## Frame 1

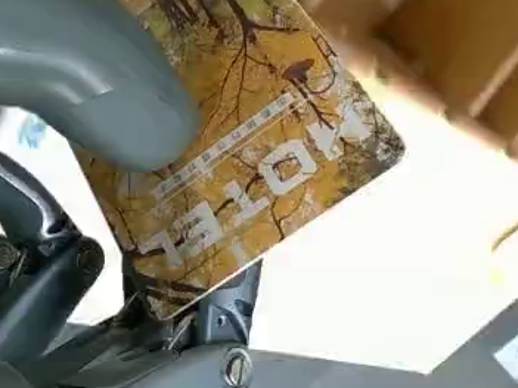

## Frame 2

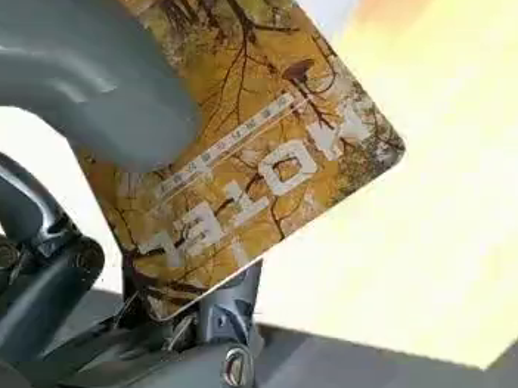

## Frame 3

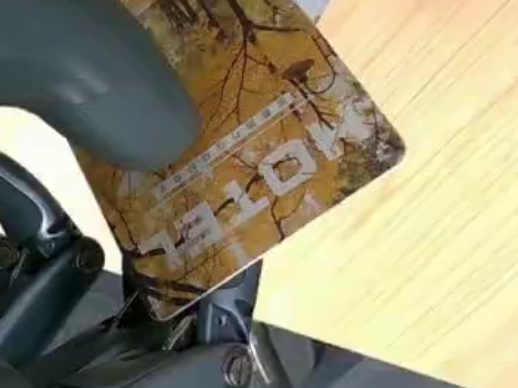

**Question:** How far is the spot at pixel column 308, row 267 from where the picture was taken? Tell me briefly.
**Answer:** Depth: 30.9 cm.

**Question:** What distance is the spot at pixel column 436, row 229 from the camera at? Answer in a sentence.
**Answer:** The depth is 32.7 cm.

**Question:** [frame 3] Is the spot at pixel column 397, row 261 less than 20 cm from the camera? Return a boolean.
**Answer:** false

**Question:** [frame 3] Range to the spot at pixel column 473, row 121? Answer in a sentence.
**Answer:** The depth is 28.8 cm.

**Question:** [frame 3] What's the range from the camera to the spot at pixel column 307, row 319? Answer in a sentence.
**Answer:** Its depth is about 33.9 cm.

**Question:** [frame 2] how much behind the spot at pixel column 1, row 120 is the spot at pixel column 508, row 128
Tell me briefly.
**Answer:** Around 15.1 cm deeper.

